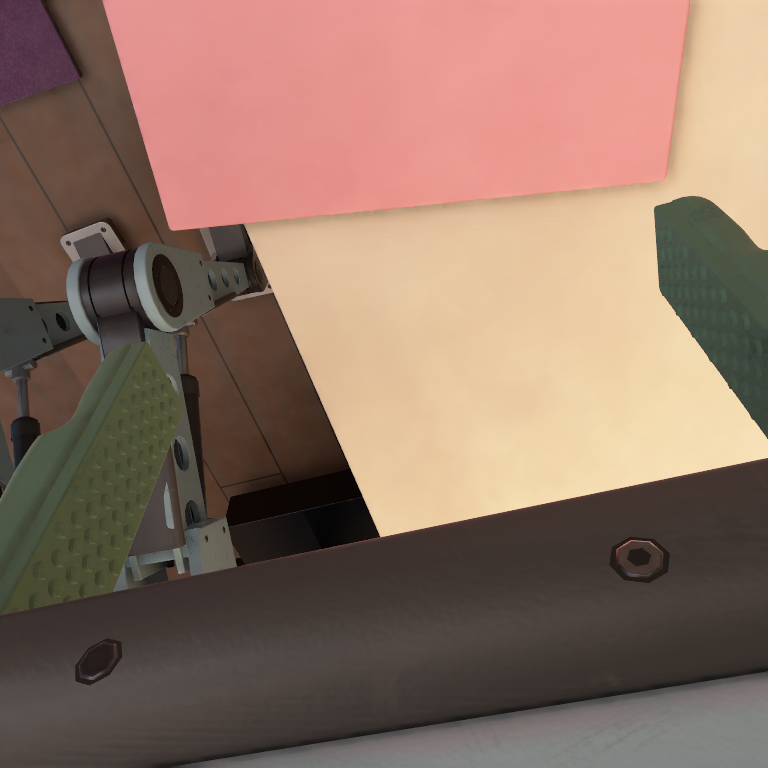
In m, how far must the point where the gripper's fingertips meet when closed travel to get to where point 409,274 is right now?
0.183

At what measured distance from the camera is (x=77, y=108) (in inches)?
40.39

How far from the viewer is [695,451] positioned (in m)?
0.397

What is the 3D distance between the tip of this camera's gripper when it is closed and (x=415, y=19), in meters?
0.165

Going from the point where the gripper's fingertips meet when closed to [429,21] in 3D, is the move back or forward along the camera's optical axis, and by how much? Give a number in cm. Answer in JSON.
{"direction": "forward", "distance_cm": 11.0}

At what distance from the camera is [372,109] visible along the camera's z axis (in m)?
0.280

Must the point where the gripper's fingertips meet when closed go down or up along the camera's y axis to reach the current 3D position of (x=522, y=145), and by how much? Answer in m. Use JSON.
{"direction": "up", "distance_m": 0.085}

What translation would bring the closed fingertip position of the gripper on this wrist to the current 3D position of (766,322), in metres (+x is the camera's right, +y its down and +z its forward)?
(0.052, 0.006, -0.053)

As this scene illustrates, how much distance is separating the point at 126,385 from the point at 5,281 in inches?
47.91

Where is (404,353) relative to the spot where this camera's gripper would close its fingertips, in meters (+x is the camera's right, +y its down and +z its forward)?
(0.008, -0.001, 0.205)

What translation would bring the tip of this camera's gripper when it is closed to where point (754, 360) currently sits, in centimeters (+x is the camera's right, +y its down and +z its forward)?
(5.3, 1.2, -4.8)

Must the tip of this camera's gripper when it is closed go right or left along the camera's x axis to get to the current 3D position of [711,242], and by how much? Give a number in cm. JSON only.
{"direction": "right", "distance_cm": 5.4}

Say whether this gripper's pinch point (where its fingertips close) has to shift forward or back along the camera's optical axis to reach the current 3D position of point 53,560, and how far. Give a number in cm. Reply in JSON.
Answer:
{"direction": "back", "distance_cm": 4.5}

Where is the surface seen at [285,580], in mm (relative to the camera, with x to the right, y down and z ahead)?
(-10, 19, 67)

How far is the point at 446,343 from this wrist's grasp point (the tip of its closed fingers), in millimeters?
204

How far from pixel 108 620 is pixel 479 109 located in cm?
25.9

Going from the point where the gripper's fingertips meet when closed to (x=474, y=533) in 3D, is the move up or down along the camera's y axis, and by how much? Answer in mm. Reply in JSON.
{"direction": "down", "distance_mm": 29}

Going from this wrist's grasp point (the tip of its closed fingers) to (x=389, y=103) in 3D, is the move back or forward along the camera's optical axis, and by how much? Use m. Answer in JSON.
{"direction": "forward", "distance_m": 0.127}

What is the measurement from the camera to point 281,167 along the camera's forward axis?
0.961ft
